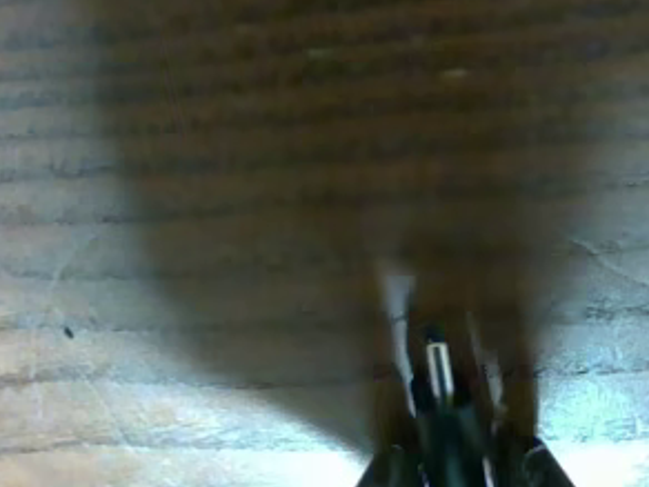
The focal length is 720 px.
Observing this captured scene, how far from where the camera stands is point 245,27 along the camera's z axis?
0.227 feet

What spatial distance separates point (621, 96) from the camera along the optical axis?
6.8cm

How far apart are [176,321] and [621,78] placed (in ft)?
0.184

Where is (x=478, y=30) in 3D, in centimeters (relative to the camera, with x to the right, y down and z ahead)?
(1.5, -2.0, 6.6)

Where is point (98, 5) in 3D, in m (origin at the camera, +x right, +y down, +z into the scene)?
(-0.020, -0.022, 0.070)

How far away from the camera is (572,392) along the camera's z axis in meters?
0.087

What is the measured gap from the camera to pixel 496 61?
2.66 inches

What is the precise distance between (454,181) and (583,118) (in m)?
0.015

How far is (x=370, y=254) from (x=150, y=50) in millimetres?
30

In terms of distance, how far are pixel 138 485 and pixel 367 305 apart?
0.043 m

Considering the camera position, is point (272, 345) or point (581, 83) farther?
point (272, 345)

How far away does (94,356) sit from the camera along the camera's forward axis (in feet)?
0.300

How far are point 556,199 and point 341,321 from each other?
2.9 centimetres

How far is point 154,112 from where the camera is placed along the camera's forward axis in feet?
0.245

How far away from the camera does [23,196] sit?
8.1cm

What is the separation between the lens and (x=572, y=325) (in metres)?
0.082

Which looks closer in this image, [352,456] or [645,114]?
[645,114]

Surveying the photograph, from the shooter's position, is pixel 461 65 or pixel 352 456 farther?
pixel 352 456

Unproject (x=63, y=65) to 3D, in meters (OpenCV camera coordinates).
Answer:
(-0.024, -0.017, 0.073)

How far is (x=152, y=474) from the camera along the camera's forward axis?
101 mm
